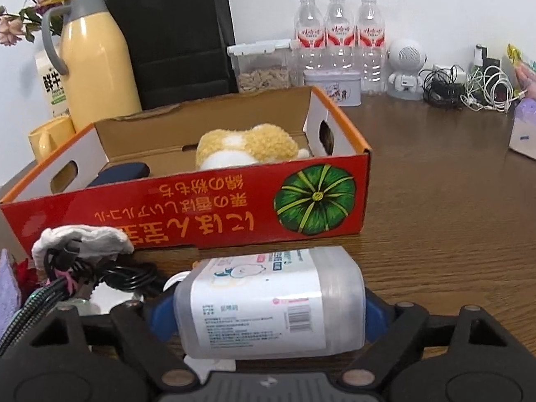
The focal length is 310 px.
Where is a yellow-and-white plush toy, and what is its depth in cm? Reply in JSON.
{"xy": [268, 143], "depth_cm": 28.8}
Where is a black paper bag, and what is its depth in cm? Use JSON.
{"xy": [171, 12], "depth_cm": 47.8}
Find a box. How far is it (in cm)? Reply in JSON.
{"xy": [304, 198], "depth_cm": 21.5}
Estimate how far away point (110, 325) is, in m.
0.080
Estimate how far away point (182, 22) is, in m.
0.488
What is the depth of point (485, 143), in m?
0.377
